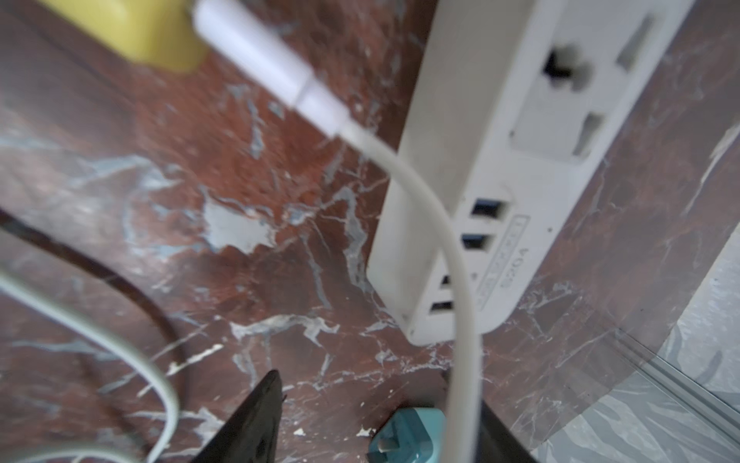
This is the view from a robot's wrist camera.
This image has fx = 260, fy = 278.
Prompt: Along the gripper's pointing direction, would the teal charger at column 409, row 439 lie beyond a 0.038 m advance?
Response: No.

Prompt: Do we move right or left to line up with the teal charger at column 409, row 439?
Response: right

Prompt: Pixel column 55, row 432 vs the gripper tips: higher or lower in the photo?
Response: Lower.

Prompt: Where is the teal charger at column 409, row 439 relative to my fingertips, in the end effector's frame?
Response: Right by 0.028 m, down by 0.086 m, forward by 0.026 m.

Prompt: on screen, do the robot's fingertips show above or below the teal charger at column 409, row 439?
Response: Above.

